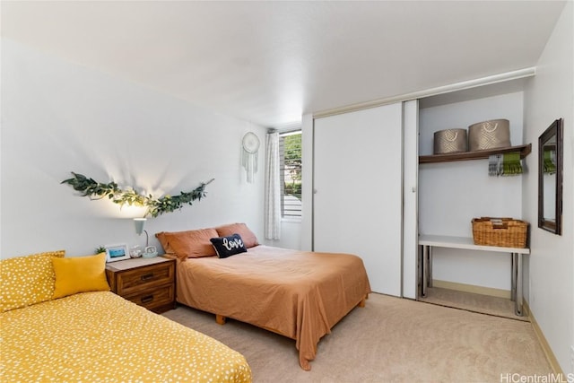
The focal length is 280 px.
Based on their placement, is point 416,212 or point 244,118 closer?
point 416,212

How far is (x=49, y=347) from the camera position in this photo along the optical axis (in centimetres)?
148

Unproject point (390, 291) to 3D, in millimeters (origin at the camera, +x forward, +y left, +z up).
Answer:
(3582, -1346, -1305)

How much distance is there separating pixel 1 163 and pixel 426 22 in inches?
140

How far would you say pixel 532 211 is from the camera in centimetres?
288

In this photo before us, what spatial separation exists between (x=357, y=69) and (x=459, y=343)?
2.69 m

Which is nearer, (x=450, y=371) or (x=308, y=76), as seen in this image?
(x=450, y=371)

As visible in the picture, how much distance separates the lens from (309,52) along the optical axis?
245cm

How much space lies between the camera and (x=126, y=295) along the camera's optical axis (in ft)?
8.69

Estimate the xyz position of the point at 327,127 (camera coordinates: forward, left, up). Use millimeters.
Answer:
(4129, -611, 954)

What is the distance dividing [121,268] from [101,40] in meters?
2.04

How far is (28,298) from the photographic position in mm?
2078

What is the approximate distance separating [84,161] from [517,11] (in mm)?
3882

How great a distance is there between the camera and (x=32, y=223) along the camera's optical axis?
2.45 meters

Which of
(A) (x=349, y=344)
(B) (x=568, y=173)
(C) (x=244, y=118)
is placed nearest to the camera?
(B) (x=568, y=173)

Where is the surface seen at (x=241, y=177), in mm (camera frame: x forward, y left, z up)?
(4680, 769, 244)

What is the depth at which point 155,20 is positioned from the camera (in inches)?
79.4

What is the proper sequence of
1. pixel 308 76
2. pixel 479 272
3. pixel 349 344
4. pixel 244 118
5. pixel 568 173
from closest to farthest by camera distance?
pixel 568 173, pixel 349 344, pixel 308 76, pixel 479 272, pixel 244 118

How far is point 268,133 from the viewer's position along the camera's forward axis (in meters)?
5.14

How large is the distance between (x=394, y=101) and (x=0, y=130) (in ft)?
13.2

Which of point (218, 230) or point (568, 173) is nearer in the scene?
point (568, 173)

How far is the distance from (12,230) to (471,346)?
13.2 feet

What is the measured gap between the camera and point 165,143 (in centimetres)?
356
